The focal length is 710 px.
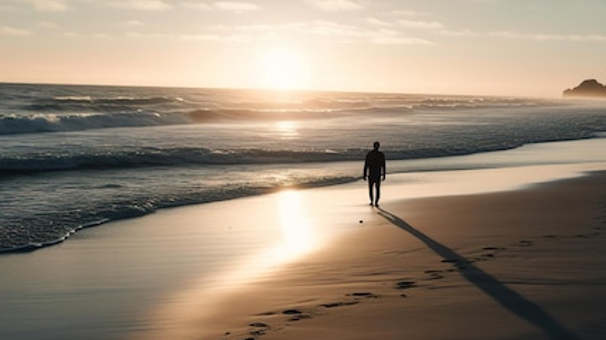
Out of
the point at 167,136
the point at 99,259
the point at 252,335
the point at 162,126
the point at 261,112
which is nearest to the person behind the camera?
the point at 252,335

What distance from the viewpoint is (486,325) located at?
686cm

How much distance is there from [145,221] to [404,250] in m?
5.73

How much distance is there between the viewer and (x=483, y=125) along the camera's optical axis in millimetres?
55403

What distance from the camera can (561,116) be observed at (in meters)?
71.1

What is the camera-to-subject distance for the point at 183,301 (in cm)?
846

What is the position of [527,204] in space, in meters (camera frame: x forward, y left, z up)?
(15.84, -5.03, -0.78)

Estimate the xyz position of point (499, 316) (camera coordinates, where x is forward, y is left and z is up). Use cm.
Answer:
(712, -197, -147)

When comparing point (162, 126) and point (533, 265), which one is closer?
point (533, 265)

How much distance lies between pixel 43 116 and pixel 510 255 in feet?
154

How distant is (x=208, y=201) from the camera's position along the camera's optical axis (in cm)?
1745

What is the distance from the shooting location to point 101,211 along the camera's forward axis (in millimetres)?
15378

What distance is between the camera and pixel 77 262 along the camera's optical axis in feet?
34.9

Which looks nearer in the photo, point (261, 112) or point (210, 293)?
point (210, 293)

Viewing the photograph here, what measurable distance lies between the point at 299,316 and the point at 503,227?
6510mm

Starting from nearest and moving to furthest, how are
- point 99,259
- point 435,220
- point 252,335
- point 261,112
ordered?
1. point 252,335
2. point 99,259
3. point 435,220
4. point 261,112

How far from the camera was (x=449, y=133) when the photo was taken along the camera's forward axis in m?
44.5

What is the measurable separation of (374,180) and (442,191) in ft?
10.4

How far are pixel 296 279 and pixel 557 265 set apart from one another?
3.45 meters

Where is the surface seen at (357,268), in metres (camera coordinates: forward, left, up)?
(9.89, -0.76, -1.36)

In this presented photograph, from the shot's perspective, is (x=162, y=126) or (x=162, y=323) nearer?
(x=162, y=323)

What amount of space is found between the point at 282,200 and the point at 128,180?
6163 mm

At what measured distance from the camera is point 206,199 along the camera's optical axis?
17.8 meters
